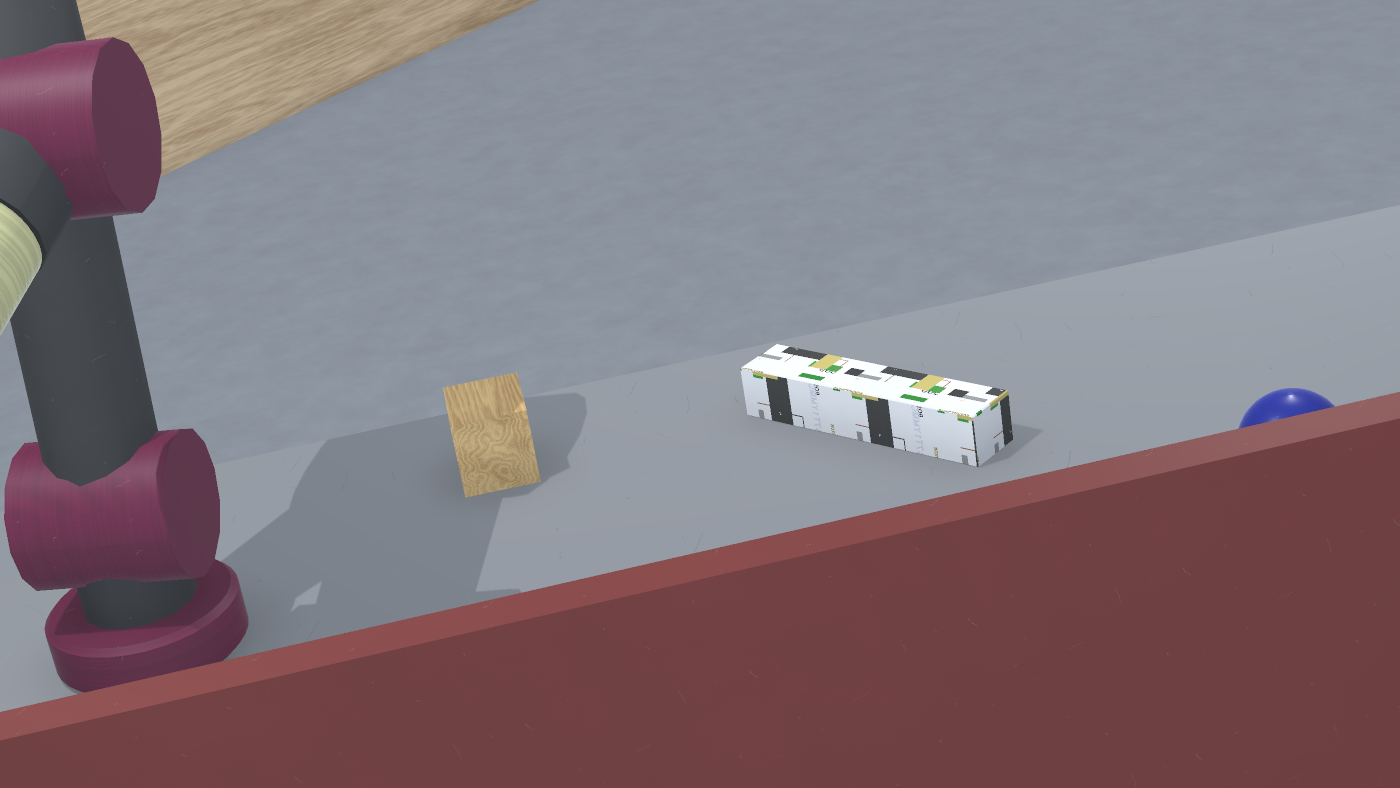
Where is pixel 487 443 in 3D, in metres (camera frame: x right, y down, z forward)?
(-0.143, 0.033, 1.592)

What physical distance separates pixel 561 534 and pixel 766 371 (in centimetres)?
19.4

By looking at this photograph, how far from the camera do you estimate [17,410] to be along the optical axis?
3.69 meters

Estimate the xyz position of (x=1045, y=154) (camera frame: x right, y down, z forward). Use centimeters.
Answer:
(58.8, -40.8, 403.4)

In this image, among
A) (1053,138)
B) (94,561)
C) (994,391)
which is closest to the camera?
(94,561)

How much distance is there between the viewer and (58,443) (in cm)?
139.5

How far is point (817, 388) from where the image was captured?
1.60m

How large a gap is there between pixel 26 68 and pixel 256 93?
364.7cm

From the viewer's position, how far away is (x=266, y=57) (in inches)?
188.85

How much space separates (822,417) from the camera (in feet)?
5.28

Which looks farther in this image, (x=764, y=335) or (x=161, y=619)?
(x=764, y=335)

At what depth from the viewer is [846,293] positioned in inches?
142.69

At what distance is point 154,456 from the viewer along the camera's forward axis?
1.40 metres

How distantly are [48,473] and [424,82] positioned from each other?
361.0 centimetres

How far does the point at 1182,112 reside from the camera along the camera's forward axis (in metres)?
4.12

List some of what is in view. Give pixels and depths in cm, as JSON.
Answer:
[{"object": "block", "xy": [491, 434], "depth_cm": 159.0}]

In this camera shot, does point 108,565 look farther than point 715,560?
Yes

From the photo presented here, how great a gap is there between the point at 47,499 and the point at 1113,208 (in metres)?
2.62
